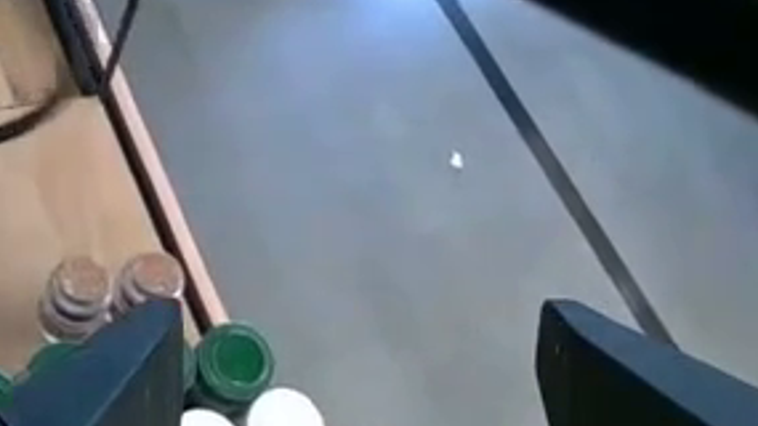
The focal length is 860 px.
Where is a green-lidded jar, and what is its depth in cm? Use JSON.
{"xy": [235, 358], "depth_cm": 47.1}
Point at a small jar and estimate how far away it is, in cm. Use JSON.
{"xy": [75, 288], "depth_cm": 50.7}
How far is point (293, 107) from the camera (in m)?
1.938
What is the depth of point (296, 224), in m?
1.754
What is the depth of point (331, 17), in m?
2.164
